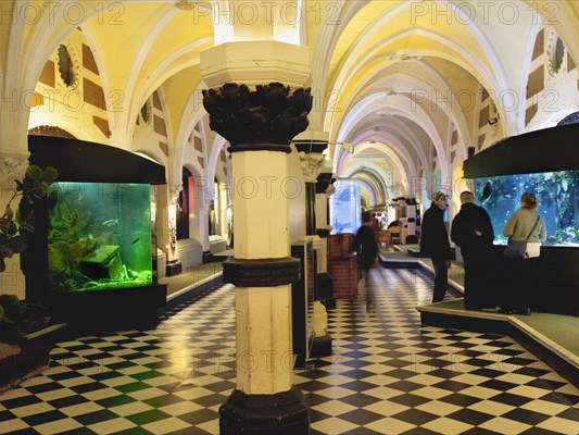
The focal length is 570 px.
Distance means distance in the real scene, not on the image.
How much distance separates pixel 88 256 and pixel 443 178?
1414 cm

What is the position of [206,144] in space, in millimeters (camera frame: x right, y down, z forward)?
(-2645, -2350, 18239)

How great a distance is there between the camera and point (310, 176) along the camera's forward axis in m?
7.89

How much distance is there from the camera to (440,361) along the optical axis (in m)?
5.89

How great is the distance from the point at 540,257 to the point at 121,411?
579 cm

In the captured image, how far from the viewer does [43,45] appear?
7616 millimetres

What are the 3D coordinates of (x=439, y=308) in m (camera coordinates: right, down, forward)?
(2.04, 1.24, 7.69)

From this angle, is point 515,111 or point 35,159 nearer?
point 35,159

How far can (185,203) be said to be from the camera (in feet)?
56.6

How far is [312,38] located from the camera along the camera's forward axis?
24.3ft

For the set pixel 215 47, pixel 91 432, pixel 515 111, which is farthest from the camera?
pixel 515 111

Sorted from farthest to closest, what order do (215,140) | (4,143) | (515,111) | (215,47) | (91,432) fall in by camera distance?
(215,140)
(515,111)
(4,143)
(91,432)
(215,47)

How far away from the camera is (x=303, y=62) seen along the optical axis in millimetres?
3429

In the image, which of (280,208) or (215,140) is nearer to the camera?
(280,208)

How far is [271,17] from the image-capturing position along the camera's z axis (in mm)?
3432

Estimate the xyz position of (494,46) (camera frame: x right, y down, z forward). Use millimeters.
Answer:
(3945, -3287, 10828)

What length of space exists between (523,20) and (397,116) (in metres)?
13.5

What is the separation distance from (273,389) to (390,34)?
9584 mm

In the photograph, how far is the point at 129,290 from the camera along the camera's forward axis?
8.08 metres

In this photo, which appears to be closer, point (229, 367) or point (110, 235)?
point (229, 367)

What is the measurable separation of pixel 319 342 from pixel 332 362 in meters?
0.35

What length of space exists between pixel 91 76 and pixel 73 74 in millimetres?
635

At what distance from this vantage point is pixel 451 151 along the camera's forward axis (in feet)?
61.6
